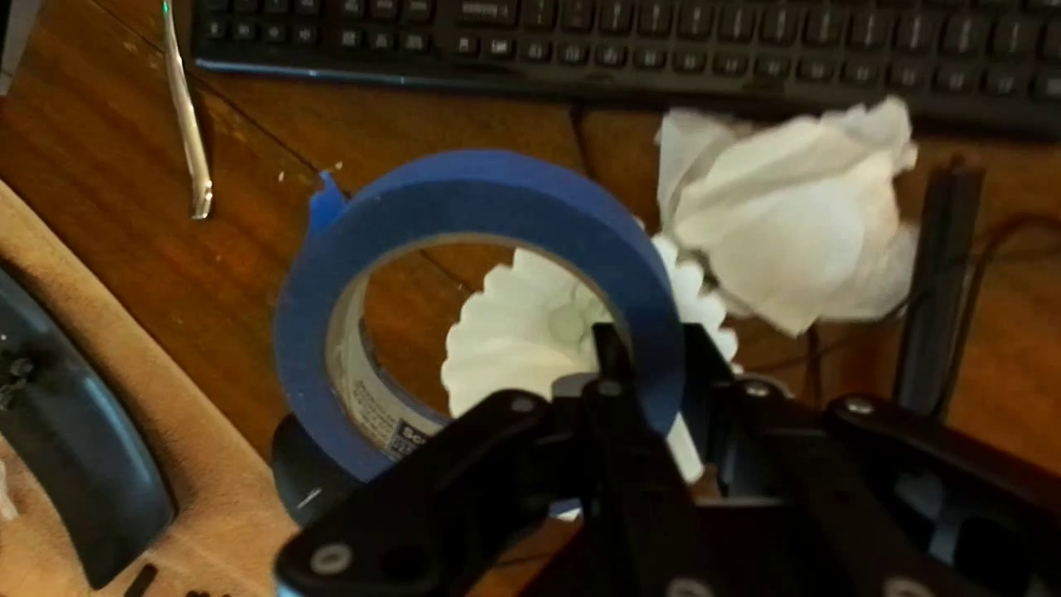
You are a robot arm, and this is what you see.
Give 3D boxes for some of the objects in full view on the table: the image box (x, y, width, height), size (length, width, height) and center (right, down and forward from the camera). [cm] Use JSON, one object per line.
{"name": "crumpled white tissue", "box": [657, 98, 260, 238], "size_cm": [11.3, 11.0, 4.6], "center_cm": [12.2, -3.8, 29.6]}

